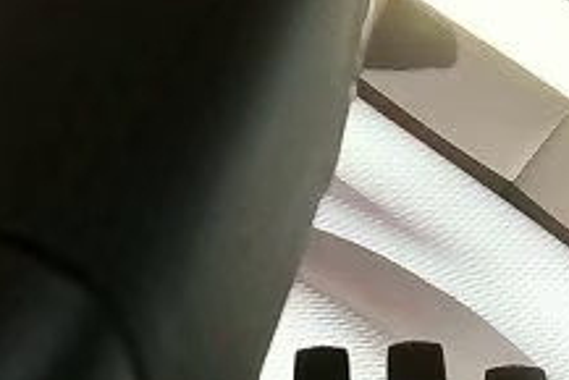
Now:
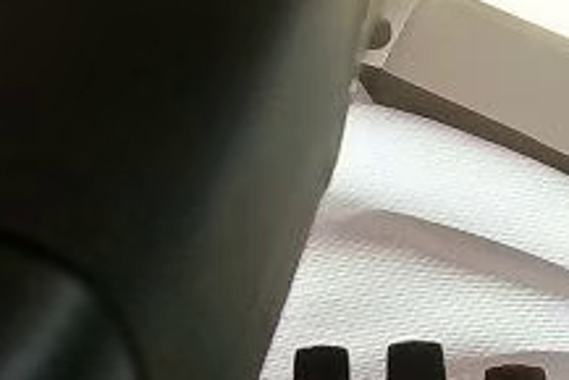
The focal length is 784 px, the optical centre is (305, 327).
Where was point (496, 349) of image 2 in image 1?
hidden
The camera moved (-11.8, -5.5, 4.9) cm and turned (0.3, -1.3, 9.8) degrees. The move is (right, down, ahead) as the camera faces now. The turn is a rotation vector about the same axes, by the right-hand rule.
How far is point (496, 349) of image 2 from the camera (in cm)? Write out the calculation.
Match in image 1: hidden, so can't triangulate
Estimated depth ~ 31.9 cm
